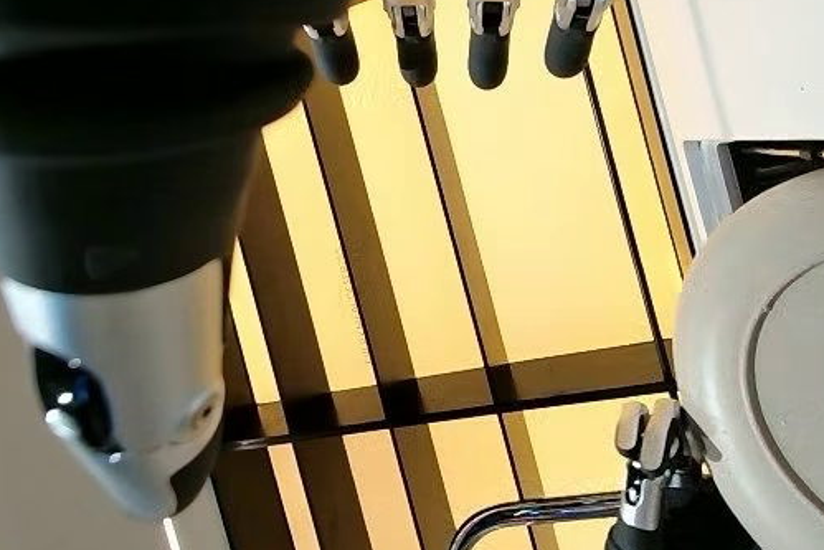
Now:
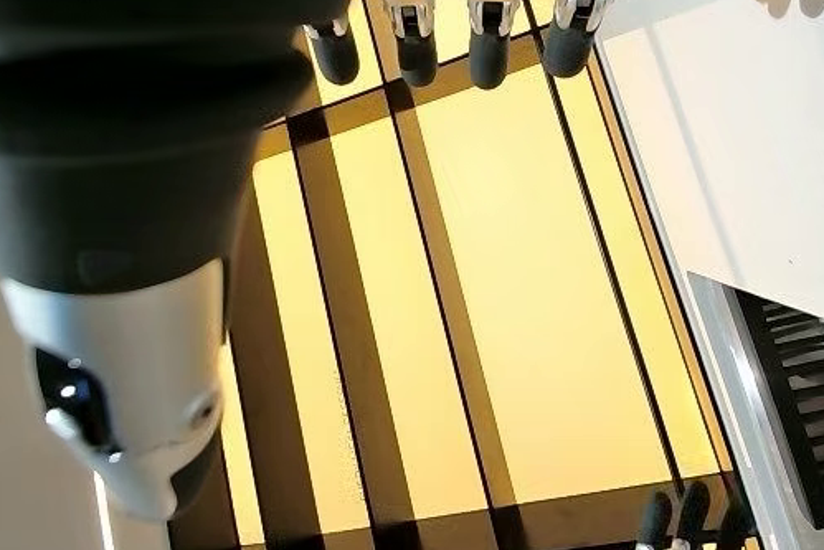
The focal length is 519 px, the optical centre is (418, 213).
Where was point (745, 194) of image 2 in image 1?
[751, 30]
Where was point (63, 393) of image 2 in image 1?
on the gripper
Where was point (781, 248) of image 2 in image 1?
[781, 78]
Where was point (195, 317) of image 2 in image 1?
on the gripper
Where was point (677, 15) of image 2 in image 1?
out of view
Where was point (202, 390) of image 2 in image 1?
on the gripper
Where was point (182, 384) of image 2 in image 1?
on the gripper
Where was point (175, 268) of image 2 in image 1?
on the gripper
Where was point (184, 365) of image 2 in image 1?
on the gripper
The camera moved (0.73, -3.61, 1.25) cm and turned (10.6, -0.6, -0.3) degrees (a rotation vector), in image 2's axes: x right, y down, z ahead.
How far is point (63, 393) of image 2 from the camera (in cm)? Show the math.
Match in image 1: it moves with the camera, so can't triangulate
Depth ≈ 6.7 cm
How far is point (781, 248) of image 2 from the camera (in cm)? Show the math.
Match in image 1: (781, 78)
Lens distortion: small
Without the rotation = (781, 78) rotated by (-10.6, 0.6, 0.3) degrees = (779, 178)
Disparity in y = 178 - 248 = -70 px
Pixels from centre = 178 - 213 = -35 px
Depth = (focal length * move down - pixels from centre * move ahead) / disparity = (519 * (-3.61) - (-35) * 1.25) / (-70) = (-1873.59 - (-43.75)) / (-70) = -1829.84 / (-70) = 26.1 cm
